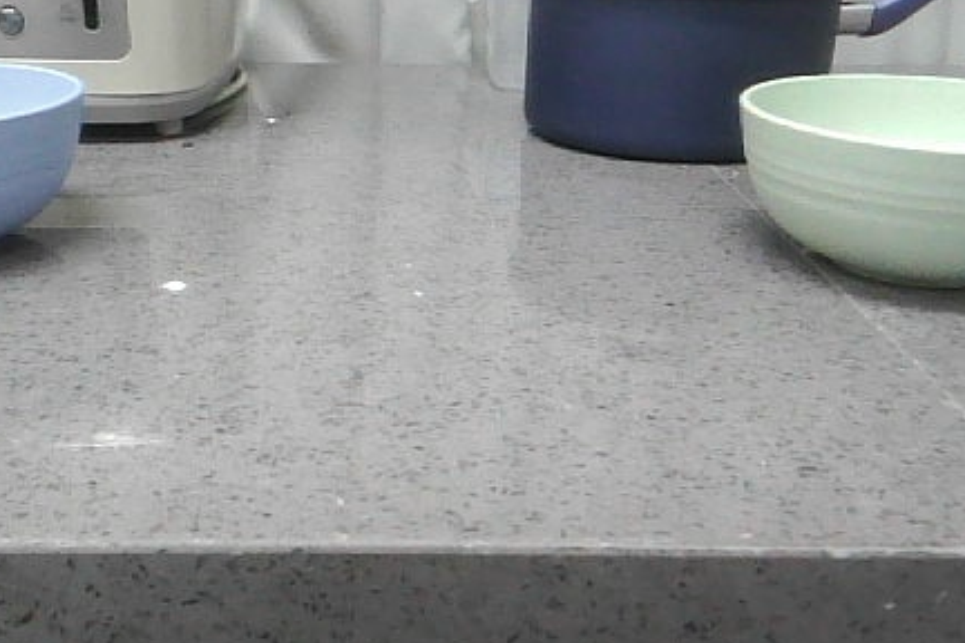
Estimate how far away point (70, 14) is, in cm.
55.2
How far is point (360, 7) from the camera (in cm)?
85.4
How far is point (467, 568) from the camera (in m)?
0.24
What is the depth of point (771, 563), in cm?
24.5
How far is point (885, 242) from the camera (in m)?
0.36
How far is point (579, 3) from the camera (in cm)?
53.9
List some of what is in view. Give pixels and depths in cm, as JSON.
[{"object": "green bowl", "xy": [934, 181], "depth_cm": 34.1}, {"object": "dark blue saucepan", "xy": [653, 45], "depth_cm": 52.5}]
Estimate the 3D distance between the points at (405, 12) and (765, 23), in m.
0.35
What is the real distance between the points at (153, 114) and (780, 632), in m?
0.44
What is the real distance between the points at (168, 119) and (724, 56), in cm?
28.6
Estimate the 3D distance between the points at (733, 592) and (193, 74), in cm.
43.8
